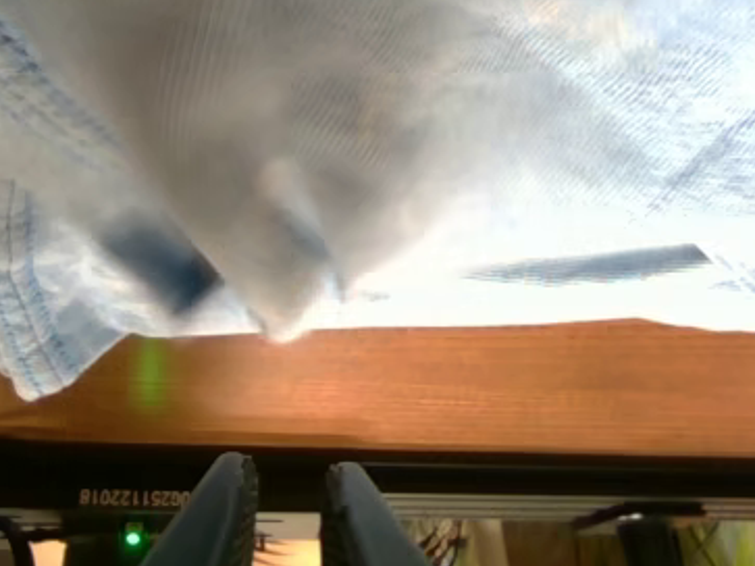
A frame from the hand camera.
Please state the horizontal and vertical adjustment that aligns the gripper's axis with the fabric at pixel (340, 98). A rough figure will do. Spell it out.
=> Right: one centimetre, up: five centimetres
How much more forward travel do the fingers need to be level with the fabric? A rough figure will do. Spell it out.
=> Two centimetres
